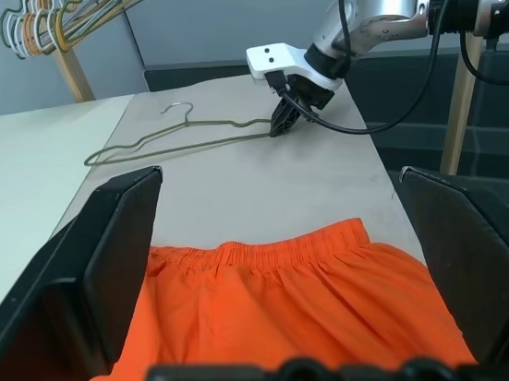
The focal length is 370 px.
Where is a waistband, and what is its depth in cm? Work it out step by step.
Pixel: (346, 235)
Edges: (171, 264), (368, 236)
Span in pixels = sqrt((368 - 171)**2 + (264 - 236)**2) = 199 px
Real span ~ 17.3 cm
Distance from the camera = focal length * real span / span in pixels = 370 * 17.3 / 199 = 32.2 cm
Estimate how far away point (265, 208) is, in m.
0.39
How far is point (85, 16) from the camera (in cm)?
65.1
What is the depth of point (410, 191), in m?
0.11
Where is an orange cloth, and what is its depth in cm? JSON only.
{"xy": [326, 295], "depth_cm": 27.5}
